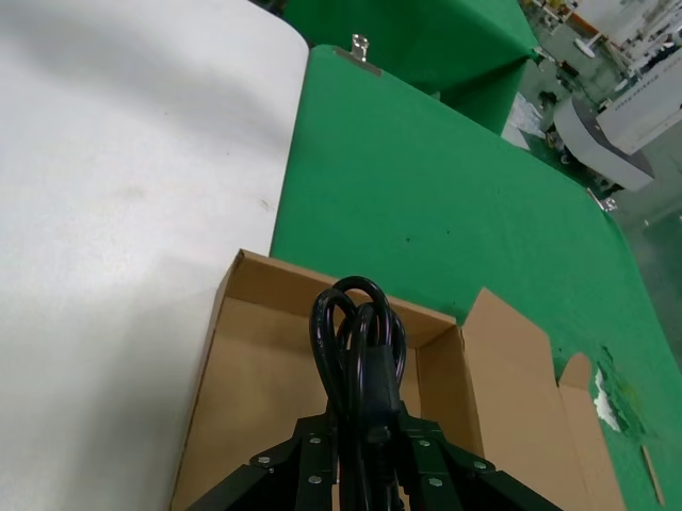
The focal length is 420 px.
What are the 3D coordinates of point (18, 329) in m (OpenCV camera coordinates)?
(-0.178, 0.039, 0.226)

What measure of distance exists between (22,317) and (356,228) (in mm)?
266

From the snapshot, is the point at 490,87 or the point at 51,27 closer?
the point at 51,27

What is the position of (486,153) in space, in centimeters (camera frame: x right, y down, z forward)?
(21.5, -15.7, 62.6)

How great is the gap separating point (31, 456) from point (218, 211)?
0.197 m

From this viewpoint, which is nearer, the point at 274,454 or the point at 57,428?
the point at 274,454

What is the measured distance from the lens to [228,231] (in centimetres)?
32.9

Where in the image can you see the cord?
[358,346]

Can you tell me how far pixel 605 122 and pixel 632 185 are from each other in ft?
1.678

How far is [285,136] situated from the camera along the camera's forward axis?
425mm

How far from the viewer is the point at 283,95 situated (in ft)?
1.519

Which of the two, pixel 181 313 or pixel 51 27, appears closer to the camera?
pixel 181 313

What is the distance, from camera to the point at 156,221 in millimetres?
302

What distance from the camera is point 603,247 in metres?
0.662

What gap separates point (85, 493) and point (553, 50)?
17.068 ft

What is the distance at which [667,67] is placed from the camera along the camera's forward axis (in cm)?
238.5

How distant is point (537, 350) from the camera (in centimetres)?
40.0

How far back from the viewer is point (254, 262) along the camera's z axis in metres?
0.265
